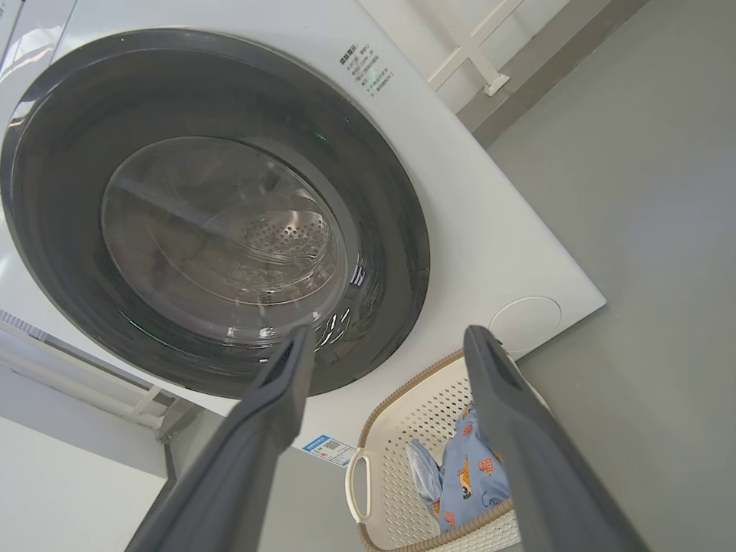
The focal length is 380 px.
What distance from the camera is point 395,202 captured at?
1.226 ft

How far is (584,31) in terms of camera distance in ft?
3.022

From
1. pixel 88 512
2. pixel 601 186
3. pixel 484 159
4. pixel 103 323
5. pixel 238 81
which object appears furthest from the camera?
pixel 88 512

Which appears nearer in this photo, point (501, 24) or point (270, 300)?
point (270, 300)

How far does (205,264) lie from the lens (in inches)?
19.99

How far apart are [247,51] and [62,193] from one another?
0.262 m

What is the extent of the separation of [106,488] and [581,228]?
206.9 cm

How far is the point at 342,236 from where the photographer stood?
1.428ft

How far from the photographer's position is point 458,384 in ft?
1.863

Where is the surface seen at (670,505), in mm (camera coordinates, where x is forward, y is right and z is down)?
(366, 304, 232)

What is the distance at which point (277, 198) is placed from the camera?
1.461 feet

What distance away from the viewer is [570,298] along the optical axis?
518 mm

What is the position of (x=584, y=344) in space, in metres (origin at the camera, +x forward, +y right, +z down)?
(0.535, 0.307, 0.097)

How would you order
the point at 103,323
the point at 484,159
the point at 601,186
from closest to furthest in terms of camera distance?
the point at 484,159 < the point at 103,323 < the point at 601,186

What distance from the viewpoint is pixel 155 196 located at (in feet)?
1.434

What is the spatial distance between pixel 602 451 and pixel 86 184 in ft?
2.139

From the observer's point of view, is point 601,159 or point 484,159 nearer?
point 484,159

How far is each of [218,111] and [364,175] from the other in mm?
141

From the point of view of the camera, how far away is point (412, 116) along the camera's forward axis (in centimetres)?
37.1

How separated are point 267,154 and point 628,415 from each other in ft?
1.648

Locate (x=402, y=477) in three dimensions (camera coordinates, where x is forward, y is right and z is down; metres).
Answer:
(0.570, 0.051, 0.301)

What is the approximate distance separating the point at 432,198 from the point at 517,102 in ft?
2.556

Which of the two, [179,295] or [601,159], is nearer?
[179,295]
